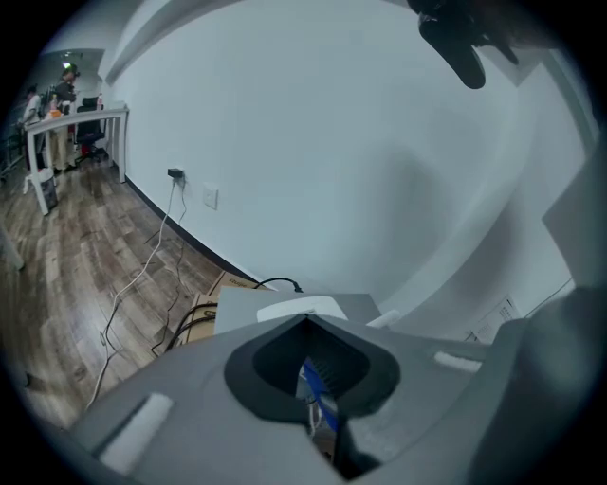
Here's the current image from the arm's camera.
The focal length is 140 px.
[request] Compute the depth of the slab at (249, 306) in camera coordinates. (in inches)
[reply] 10.0 in
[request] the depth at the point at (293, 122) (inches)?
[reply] 12.8 in
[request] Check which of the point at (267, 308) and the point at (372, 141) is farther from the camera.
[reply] The point at (372, 141)
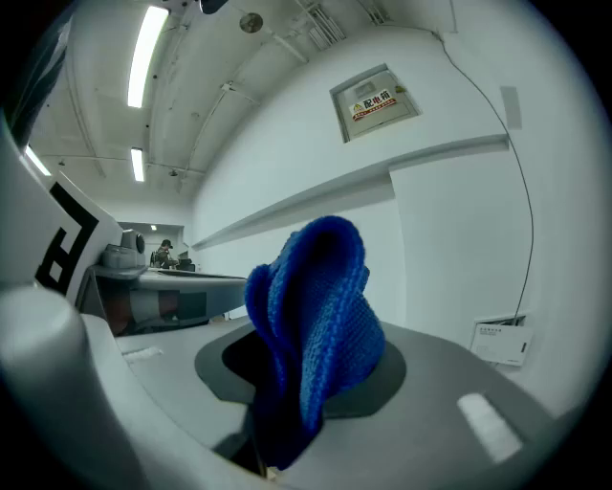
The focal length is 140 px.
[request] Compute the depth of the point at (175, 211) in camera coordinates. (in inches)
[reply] 127.3 in
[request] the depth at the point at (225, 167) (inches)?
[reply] 70.8 in
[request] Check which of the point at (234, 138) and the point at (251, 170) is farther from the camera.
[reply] The point at (234, 138)
